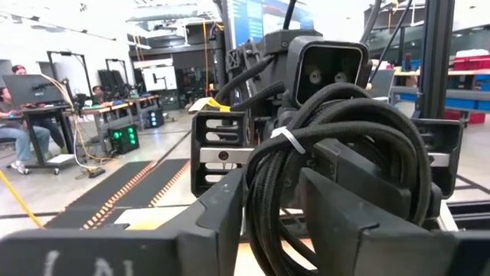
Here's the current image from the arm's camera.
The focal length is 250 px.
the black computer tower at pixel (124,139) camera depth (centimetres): 424.5
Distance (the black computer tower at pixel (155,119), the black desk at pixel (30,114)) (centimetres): 247.2
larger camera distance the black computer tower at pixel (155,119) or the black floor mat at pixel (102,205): black computer tower
